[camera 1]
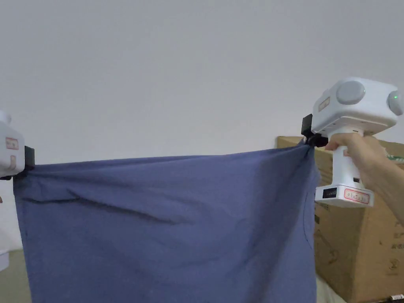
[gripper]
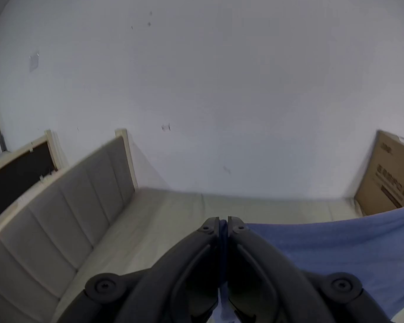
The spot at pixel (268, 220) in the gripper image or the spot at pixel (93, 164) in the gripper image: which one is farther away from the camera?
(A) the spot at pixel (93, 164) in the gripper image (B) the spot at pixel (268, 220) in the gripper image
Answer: (B)
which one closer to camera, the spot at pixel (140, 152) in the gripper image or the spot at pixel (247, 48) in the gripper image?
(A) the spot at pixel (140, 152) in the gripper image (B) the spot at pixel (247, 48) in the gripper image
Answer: (B)
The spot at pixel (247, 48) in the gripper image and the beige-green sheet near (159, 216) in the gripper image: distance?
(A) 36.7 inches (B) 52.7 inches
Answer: (A)
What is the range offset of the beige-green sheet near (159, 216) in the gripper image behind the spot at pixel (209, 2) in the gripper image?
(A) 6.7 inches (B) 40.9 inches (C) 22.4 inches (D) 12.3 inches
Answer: (D)
